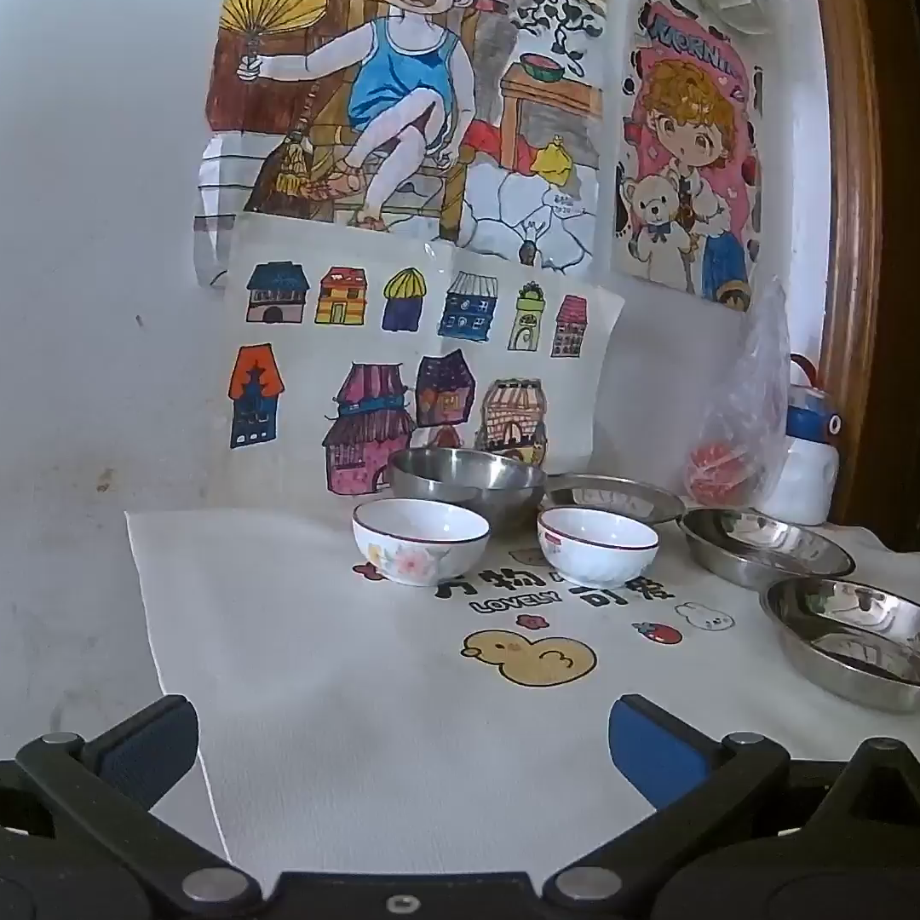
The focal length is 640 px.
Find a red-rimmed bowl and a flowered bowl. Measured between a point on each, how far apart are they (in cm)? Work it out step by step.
Red-rimmed bowl: at (592, 547), depth ≈ 39.3 cm
Flowered bowl: at (422, 543), depth ≈ 36.8 cm
Difference across the image ≈ 10.9 cm
Depth difference = 39.3 - 36.8 = 2.5 cm
Straight-line distance = sqrt(difference across the image^2 + depth difference^2) = sqrt(10.9^2 + 2.5^2) = 11.2 cm
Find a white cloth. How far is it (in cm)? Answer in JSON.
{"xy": [355, 747], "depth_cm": 24.4}
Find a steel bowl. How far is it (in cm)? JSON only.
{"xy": [871, 646], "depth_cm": 35.2}
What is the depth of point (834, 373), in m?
0.655
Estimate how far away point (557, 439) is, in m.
0.613
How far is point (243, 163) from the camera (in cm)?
40.3
